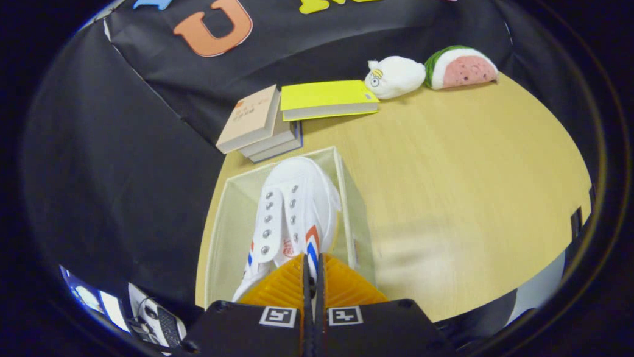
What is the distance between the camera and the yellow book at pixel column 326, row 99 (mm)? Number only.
496
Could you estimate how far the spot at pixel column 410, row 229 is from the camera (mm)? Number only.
297
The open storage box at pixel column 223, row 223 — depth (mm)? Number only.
270
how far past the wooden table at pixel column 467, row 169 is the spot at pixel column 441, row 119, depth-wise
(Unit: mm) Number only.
101
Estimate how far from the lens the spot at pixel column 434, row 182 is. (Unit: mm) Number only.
329
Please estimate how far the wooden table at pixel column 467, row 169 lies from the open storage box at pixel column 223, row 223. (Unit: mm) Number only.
458
